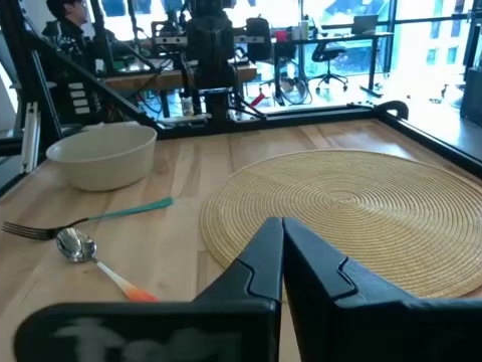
side offset from the fingertips to the fork near <88, 220>: 9.4 inches to the left.
jaw tips to the fork near <88, 220> forward along the gripper's axis: 11.5 inches.
